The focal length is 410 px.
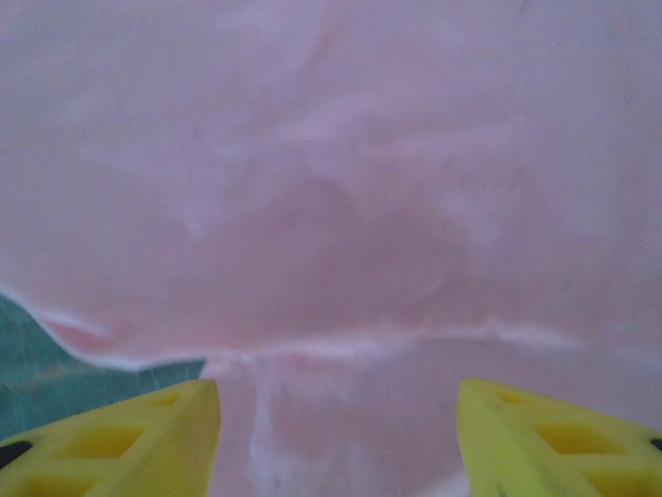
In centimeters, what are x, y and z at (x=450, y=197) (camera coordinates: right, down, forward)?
(4.2, -1.7, 14.6)

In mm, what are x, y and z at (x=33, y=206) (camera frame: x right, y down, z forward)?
(-141, -18, 187)

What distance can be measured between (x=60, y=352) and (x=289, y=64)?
163 mm

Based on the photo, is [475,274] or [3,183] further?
[3,183]

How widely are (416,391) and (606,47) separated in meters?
0.136

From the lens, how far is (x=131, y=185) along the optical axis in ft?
0.577

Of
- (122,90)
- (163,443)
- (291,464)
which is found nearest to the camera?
(163,443)

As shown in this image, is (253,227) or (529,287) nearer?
(529,287)

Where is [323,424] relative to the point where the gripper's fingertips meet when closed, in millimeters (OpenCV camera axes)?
(-5, 33, 61)

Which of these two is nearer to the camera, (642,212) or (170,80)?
(642,212)

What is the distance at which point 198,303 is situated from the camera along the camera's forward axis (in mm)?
167

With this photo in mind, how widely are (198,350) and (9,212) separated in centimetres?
11.7

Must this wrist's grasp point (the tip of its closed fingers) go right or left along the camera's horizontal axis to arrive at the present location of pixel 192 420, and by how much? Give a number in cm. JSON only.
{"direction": "left", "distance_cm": 2.8}

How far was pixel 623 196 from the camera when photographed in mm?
133

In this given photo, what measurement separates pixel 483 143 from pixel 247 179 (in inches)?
3.59

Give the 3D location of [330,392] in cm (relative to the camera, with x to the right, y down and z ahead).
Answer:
(-0.2, 5.6, 15.4)

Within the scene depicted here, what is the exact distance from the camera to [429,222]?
5.81 inches

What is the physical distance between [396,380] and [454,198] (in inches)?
2.74

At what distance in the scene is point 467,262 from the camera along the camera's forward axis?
0.144m

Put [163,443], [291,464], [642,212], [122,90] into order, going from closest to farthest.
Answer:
[163,443] → [642,212] → [291,464] → [122,90]

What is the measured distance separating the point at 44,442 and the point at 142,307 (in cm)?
11.4

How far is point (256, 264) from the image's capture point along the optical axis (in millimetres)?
162

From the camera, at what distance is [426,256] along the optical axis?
0.484 feet

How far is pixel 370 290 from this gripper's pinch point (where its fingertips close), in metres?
0.062

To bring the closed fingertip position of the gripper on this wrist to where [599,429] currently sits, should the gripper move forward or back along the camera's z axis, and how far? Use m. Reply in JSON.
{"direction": "back", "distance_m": 0.026}

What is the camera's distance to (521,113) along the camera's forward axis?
14.2 cm

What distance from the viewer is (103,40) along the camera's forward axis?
182 mm
